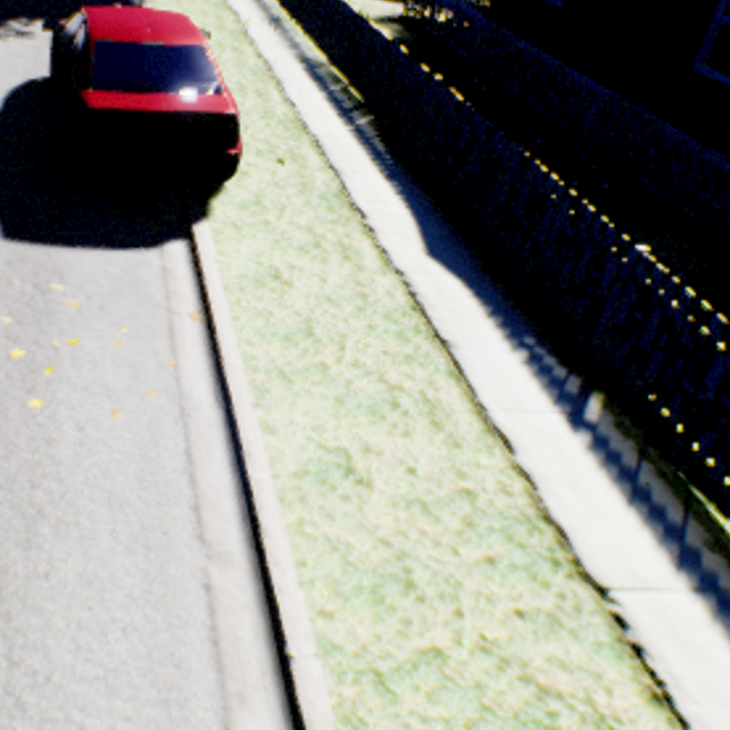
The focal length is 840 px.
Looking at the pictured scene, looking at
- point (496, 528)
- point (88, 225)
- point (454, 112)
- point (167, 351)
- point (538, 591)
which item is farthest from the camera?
point (454, 112)

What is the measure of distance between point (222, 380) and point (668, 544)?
3378 millimetres

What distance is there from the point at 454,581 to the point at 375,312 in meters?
3.12

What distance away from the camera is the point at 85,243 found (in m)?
7.98

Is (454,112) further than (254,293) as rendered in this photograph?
Yes

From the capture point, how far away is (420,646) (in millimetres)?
5101

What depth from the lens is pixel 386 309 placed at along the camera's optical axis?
26.8 ft

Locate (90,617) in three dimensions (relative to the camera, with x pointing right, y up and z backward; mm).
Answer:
(-1516, -1345, -4738)

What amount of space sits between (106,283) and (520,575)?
14.0 feet

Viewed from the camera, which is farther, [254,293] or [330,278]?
[330,278]

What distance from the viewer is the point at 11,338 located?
647 cm

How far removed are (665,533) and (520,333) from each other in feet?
8.22

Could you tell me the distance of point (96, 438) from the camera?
5.85m

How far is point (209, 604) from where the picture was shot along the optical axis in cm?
505

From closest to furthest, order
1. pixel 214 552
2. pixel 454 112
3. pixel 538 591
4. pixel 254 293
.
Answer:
1. pixel 214 552
2. pixel 538 591
3. pixel 254 293
4. pixel 454 112

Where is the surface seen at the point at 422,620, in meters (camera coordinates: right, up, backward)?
(0.29, -1.42, -5.26)

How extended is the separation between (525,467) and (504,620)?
5.03 ft

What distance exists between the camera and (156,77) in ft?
28.0

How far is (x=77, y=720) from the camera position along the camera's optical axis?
14.0 feet

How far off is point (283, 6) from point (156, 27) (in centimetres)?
1150

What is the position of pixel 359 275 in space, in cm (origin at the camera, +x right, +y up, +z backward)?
(-8, 95, -863)

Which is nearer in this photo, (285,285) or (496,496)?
(496,496)

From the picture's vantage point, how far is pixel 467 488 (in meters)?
6.33
